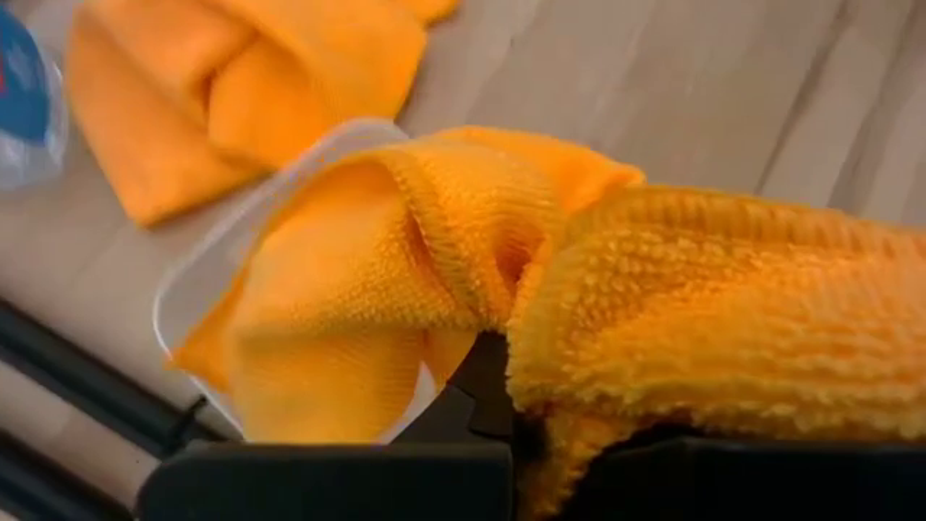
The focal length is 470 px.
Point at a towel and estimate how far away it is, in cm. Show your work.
Pixel: (213, 81)
Opposite edges: (74, 112), (395, 112)
Size in pixels = 395 − 74 = 321 px
Real size ≈ 19.1 cm
Depth = focal length × real size / size in pixels = 470 × 19.1 / 321 = 28.0 cm
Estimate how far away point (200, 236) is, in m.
0.28
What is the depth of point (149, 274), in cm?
27.8
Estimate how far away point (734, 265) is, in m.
0.07
